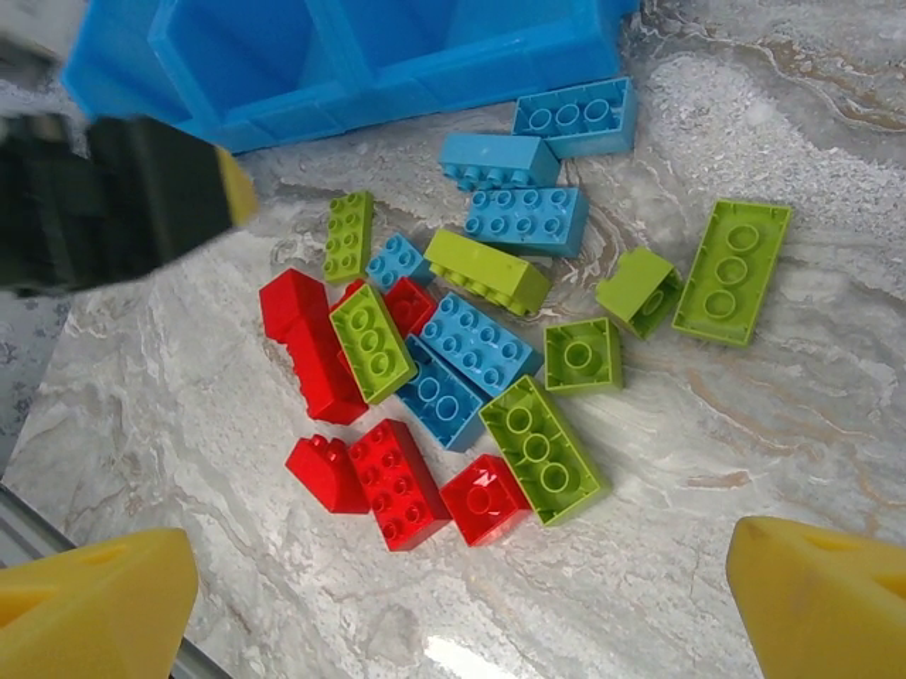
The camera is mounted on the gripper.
Should the gripper translate right or left in the image frame to increase separation from the long green brick at (x=541, y=451)?

left

Is the straight-line separation between the red brick at (x=487, y=497) and the gripper's fingertips at most 30 centimeters? Return a boolean.

true

Picture the gripper moving 20 centimeters forward the way it points: would its fingertips end up short of the long green brick at (x=541, y=451)? Return a boolean.

false

